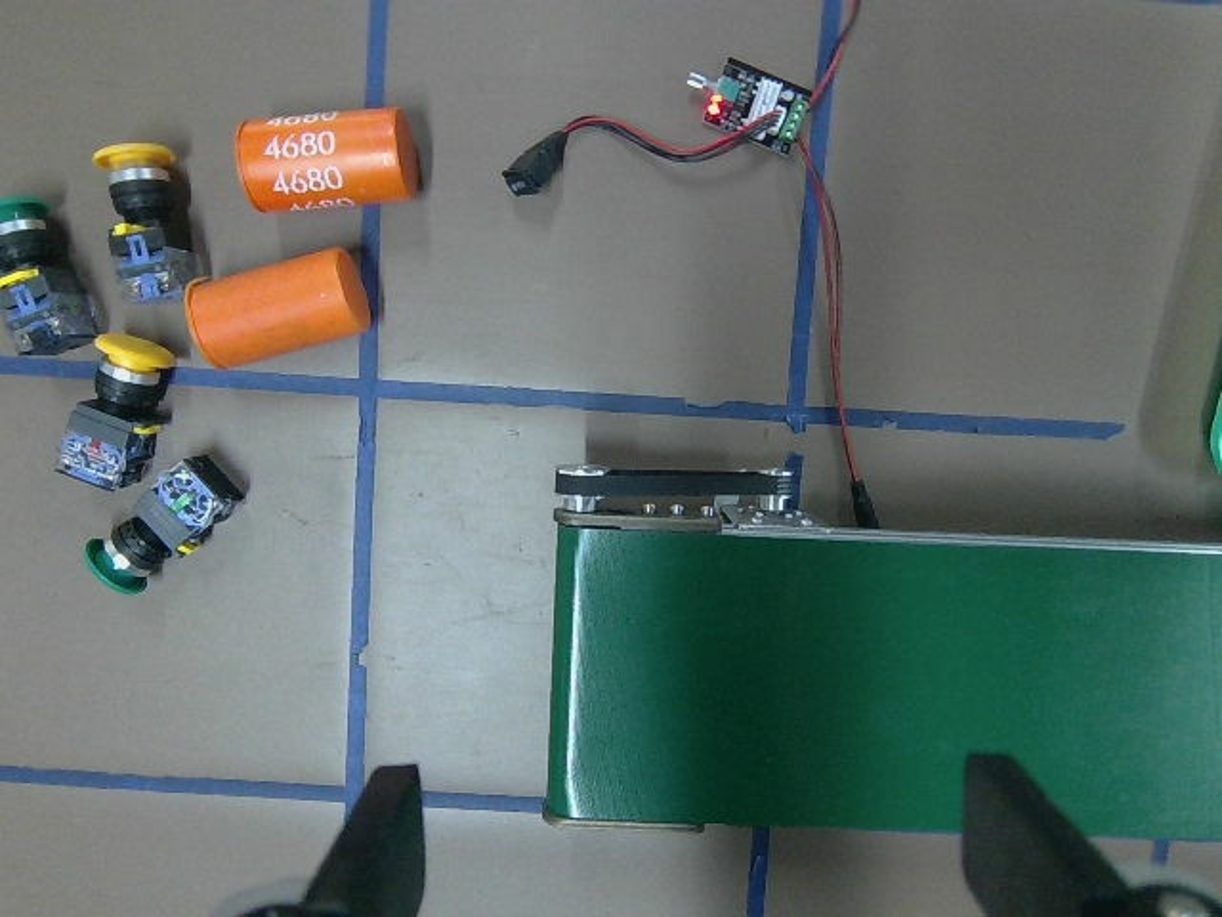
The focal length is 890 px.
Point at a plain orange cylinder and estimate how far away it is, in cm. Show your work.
Position in the image: (308, 300)
Opposite edges: (189, 330), (363, 286)
Size in pixels = sqrt((363 - 189)^2 + (330 - 286)^2) = 179 px
Real size ≈ 9.0 cm
Distance from the camera = focal length * real size / size in pixels = 890 * 9.0 / 179 = 44.7 cm
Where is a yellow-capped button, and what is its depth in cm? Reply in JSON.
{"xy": [128, 352], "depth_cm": 46.3}
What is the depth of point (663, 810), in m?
0.443
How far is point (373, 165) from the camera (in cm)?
44.2
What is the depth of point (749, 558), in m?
0.431
